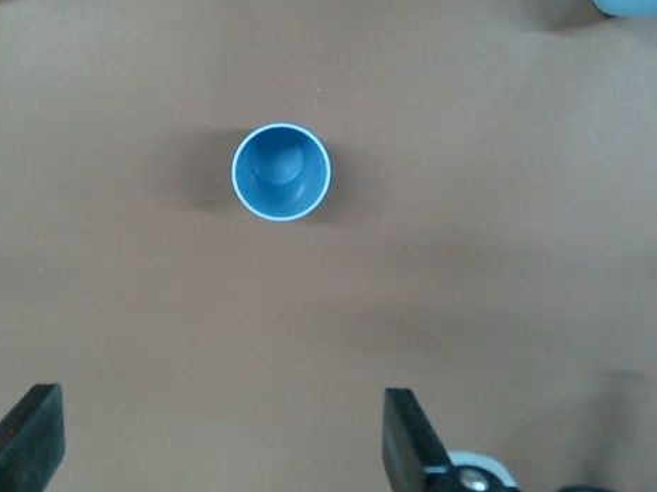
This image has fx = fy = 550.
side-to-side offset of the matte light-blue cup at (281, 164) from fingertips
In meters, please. right 0.031 m
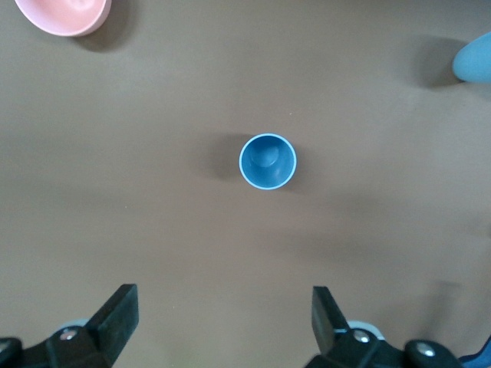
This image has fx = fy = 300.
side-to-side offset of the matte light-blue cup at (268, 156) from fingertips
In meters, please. right 0.051 m
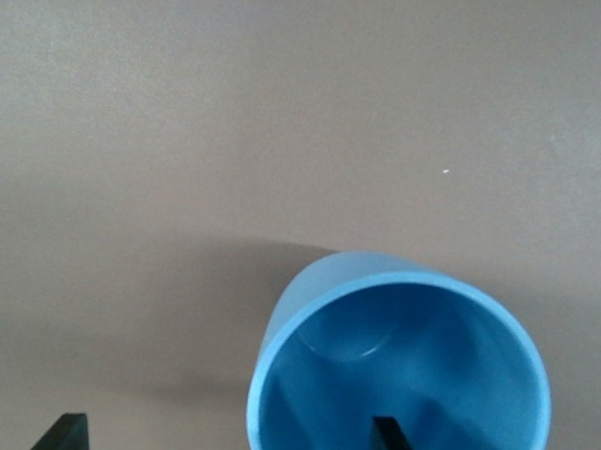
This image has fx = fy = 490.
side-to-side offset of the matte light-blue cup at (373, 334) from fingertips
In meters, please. right 0.062 m
